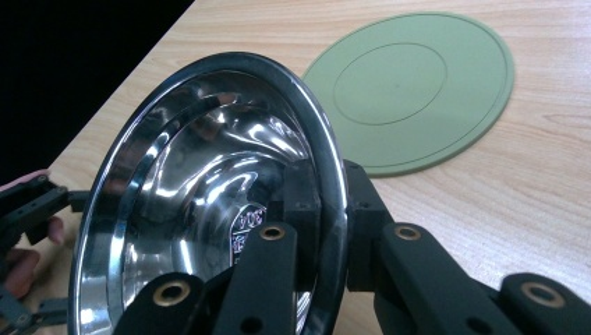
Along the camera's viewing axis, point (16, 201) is 25.9 cm out.
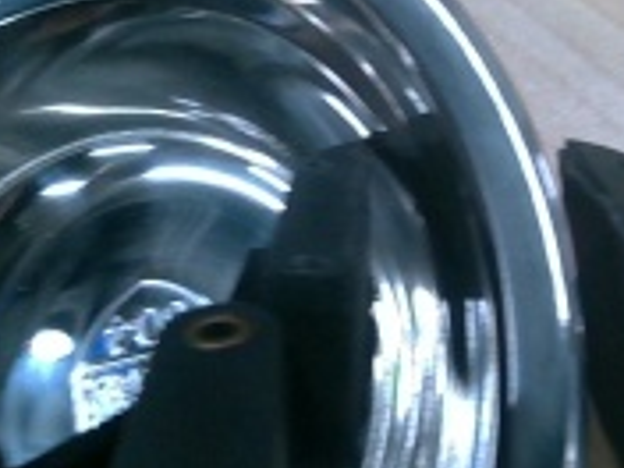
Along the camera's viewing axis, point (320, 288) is 7.2 cm out.
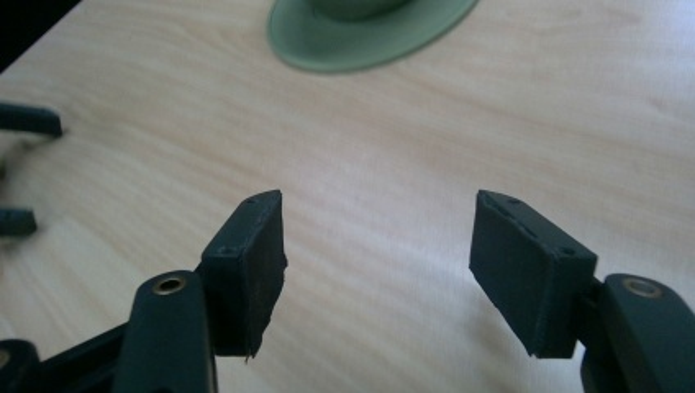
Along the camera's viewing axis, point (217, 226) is 19.4 cm out.
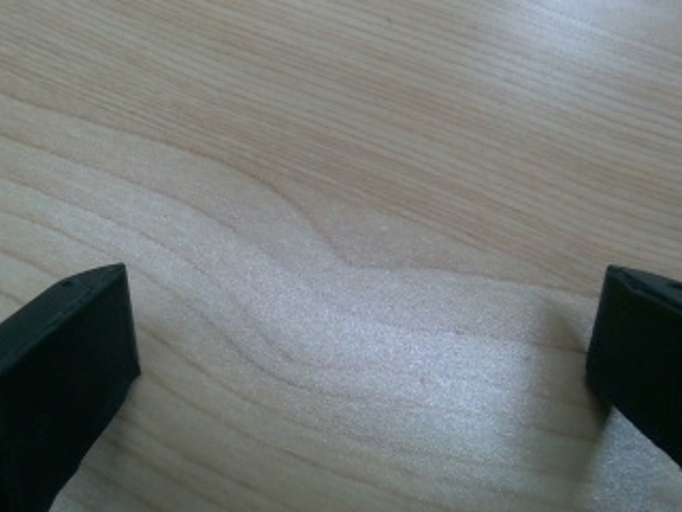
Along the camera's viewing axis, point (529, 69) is 13.2 cm out.
